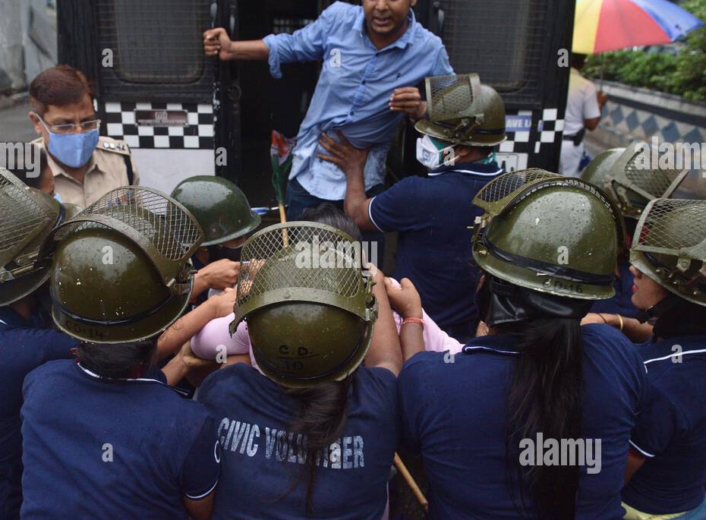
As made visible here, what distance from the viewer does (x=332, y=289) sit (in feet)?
5.46

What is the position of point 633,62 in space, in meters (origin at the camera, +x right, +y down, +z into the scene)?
(4.59, -3.22, 11.56)

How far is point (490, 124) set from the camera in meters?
2.90

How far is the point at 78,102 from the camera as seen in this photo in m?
3.13

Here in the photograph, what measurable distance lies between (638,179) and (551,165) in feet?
5.35

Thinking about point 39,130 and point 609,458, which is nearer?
point 609,458

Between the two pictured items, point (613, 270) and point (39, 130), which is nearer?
point (613, 270)

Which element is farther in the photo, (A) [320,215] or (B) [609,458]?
(A) [320,215]

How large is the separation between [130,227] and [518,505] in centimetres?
121

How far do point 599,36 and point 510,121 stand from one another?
361cm

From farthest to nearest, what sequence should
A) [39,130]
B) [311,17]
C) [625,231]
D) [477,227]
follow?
[311,17] > [39,130] > [625,231] > [477,227]

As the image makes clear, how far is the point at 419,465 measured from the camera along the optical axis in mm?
3591

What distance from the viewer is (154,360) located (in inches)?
73.9

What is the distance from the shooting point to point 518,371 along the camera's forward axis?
1.71 metres

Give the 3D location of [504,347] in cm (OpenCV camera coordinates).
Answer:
(39, 22, 177)

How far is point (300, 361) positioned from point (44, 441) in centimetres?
68

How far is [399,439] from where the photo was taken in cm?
186

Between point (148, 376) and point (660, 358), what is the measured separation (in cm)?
145

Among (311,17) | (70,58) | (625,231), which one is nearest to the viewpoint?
(625,231)

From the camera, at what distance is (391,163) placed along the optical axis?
446 cm

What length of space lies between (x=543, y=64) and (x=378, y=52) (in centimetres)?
115

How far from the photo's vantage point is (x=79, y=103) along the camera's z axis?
314cm

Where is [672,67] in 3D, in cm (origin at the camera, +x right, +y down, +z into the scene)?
(475, -286, 1051)
